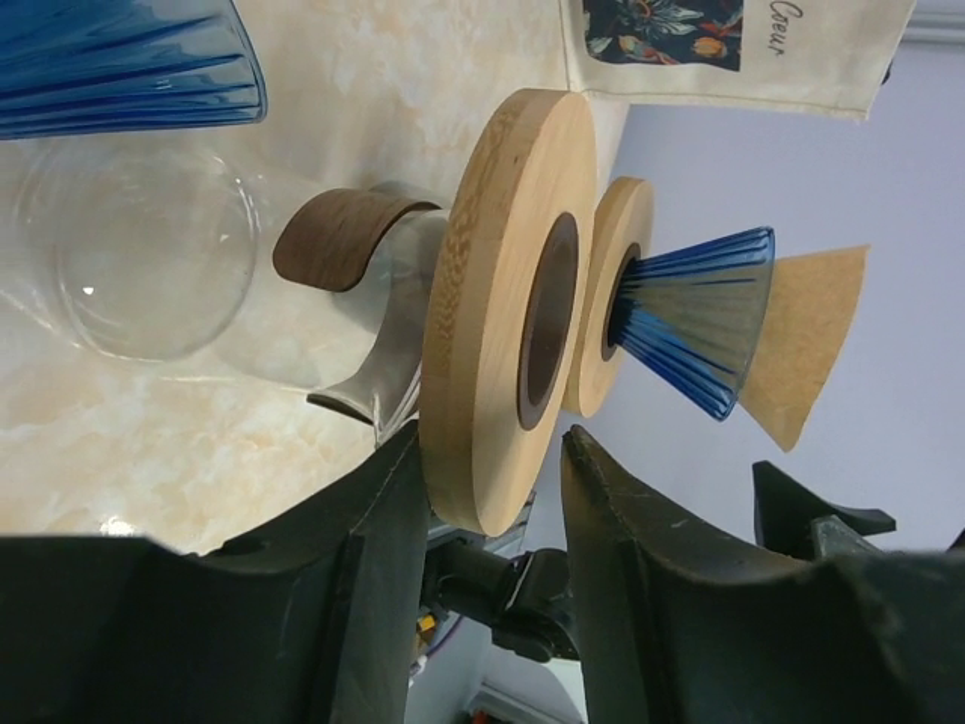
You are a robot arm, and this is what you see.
1. What distance is the brown paper coffee filter seen at (x=816, y=287) from the camera at?
23.1 cm
2. how long is the brown paper coffee filter seen at (x=816, y=287) actually, not in the image
8.2 cm
3. How wide is the brown paper coffee filter seen at (x=816, y=287) from the gripper's point of view?
3.0 cm
